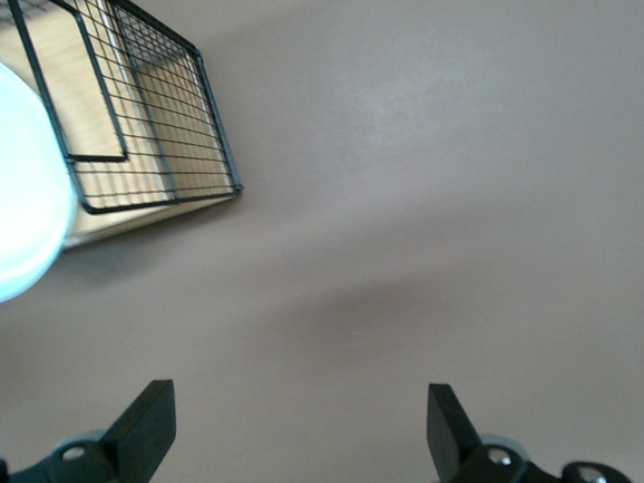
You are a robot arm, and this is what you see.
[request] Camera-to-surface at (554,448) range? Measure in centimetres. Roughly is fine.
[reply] about 46 centimeters
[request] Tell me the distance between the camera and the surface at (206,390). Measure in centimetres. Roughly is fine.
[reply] about 51 centimeters
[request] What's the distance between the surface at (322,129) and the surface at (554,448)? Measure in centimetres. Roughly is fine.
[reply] about 42 centimeters
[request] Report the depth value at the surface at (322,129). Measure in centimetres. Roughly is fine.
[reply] about 45 centimeters
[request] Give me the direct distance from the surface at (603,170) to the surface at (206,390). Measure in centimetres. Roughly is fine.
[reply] about 49 centimeters
